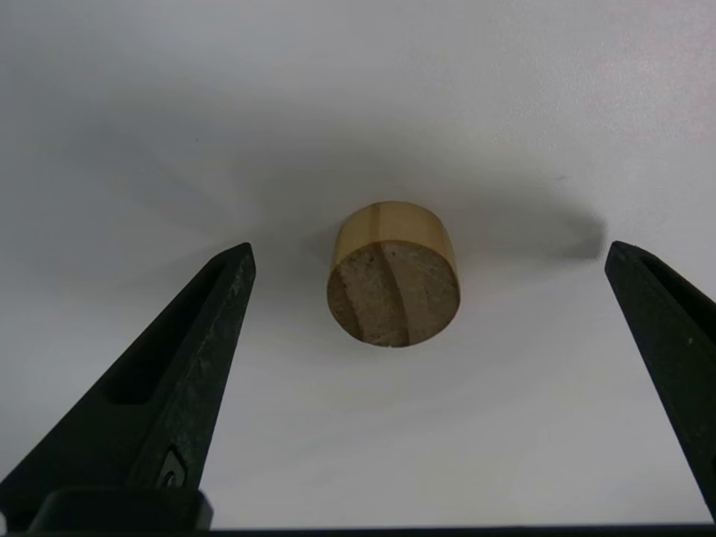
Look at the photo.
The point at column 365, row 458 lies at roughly 18.1 centimetres from the camera.
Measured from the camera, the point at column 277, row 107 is 11.5 centimetres away.
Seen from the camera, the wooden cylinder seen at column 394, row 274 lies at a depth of 11.2 centimetres.
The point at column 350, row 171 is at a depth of 12.2 centimetres.
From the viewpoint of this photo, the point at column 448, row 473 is 18.4 centimetres away.
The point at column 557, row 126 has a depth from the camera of 11.3 centimetres.
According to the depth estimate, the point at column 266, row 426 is 17.4 centimetres from the camera.
